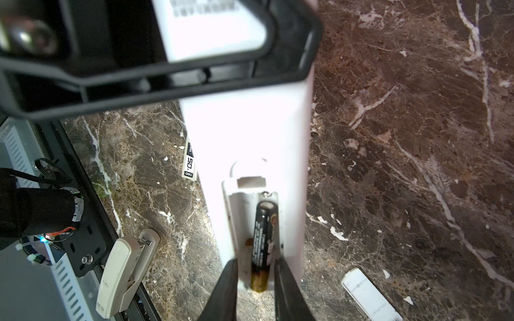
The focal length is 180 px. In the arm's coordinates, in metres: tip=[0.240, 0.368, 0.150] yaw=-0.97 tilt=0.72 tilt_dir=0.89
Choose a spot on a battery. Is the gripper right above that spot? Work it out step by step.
Battery: pixel (266, 213)
Going straight down, the gripper lands at: (252, 269)
Gap right in the image ≈ 0.010 m
Gap up in the image ≈ 0.027 m
Image right, in the arm's axes = (cos(yaw), sin(yaw)) = (cos(-0.97), sin(-0.97)) = (0.565, -0.825)
Image up, in the arm's axes = (-sin(yaw), cos(yaw)) = (0.825, 0.565)
Move = gap right × image right + gap up × image up = 0.010 × (0.565, -0.825) + 0.027 × (0.825, 0.565) = (0.028, 0.007) m
Goal = tip + move = (0.240, 0.368) + (0.028, 0.007) = (0.268, 0.375) m
Length of the move = √(0.028² + 0.007²) = 0.029 m
Lined up (within 0.02 m)? 0.029 ≥ 0.02, so no
